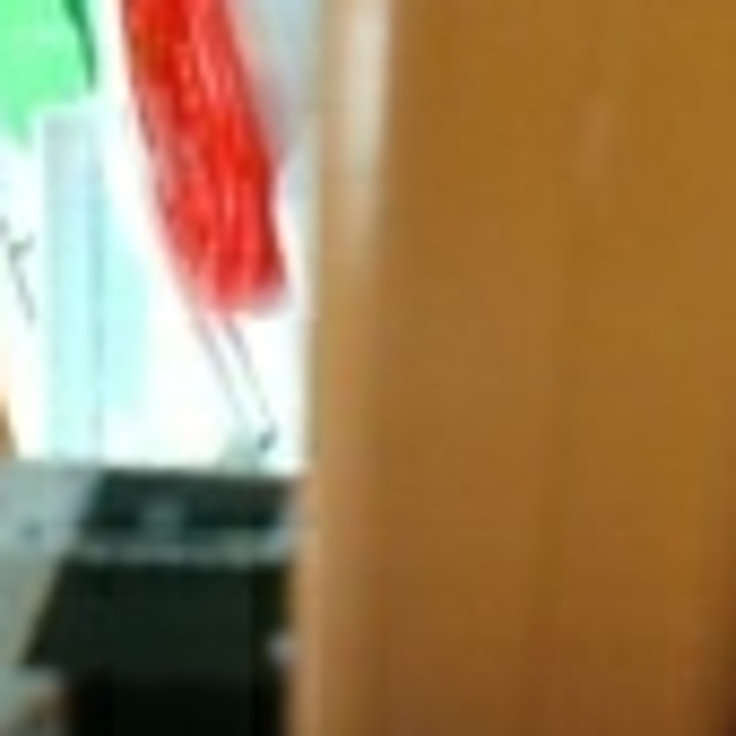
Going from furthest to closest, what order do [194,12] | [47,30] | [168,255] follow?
1. [47,30]
2. [168,255]
3. [194,12]

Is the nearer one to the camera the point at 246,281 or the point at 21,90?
the point at 246,281

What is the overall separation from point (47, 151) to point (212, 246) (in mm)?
83

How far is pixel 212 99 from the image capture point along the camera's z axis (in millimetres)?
185

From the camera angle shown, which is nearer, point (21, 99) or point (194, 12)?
point (194, 12)

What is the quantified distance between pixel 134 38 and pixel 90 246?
0.07m

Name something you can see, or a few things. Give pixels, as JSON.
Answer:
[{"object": "white sectioned tray", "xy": [298, 99]}]

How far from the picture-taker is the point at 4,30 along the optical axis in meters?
0.31

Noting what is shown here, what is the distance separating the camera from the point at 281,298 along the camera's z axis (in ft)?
0.65

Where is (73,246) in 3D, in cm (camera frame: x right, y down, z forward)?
(-6.1, -2.5, 27.3)

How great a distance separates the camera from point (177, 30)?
199 mm

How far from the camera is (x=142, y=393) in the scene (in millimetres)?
273

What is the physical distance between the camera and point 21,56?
0.31 m

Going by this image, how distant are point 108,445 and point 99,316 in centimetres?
2.8

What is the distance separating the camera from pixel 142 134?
24.8 centimetres

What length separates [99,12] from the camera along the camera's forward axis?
0.28 meters

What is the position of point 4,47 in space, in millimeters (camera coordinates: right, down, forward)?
(-85, -75, 315)

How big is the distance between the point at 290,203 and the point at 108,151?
0.09 metres
